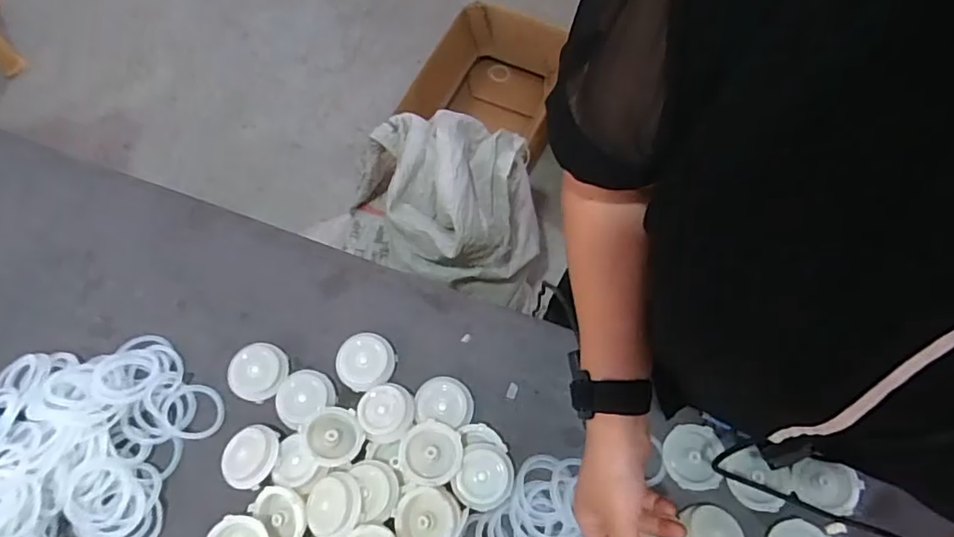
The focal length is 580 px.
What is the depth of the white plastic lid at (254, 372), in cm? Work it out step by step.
Edges: (226, 373), (288, 373)
Physical size ≈ 6.3 cm
Size in pixels = 288 − 226 = 62 px
Distance from the camera = focal length × physical size ÷ size in pixels = 580 × 6.3 ÷ 62 = 58.9 cm
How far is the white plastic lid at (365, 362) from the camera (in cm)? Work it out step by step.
Edges: (335, 361), (396, 361)
Physical size ≈ 6.2 cm
Size in pixels = 396 − 335 = 61 px
Distance from the camera = focal length × physical size ÷ size in pixels = 580 × 6.2 ÷ 61 = 59.0 cm
